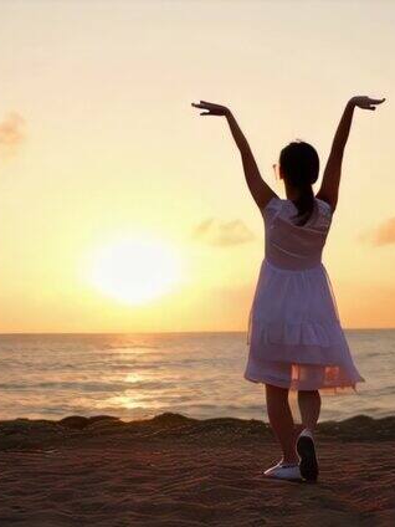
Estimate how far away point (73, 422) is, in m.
8.812
